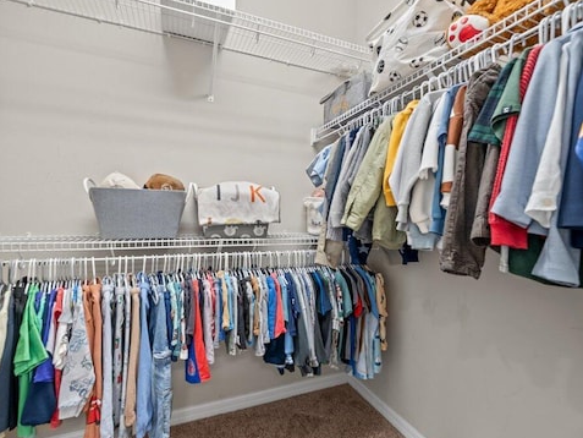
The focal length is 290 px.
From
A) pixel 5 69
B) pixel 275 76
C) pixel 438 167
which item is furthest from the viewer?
pixel 275 76

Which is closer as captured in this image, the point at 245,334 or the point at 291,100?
the point at 245,334

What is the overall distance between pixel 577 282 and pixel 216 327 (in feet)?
3.90

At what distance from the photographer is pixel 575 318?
3.31 feet

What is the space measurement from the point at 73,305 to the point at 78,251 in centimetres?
47

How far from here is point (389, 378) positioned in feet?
5.77

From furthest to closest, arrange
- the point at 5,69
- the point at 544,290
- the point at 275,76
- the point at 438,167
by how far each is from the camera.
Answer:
the point at 275,76
the point at 5,69
the point at 544,290
the point at 438,167

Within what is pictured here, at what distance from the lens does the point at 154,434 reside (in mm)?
1163

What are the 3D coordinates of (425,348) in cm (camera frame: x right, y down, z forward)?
(68, 66, 154)

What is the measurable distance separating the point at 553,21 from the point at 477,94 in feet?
0.84

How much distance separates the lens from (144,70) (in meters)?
1.56

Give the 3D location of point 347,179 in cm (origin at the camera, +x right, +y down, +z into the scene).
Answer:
(23, -17, 126)

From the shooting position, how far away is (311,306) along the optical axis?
1.46 m

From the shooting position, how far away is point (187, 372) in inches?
49.4

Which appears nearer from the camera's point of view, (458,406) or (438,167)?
(438,167)

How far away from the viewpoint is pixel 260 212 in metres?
1.53

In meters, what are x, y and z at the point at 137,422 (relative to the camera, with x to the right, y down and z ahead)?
(-0.63, 0.82, 1.11)

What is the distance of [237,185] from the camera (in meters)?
1.48

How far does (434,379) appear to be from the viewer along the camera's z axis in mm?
1495

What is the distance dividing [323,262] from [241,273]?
44cm

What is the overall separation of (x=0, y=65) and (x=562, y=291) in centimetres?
252

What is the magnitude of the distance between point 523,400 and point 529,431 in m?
0.10

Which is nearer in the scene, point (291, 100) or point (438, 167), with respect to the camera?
point (438, 167)
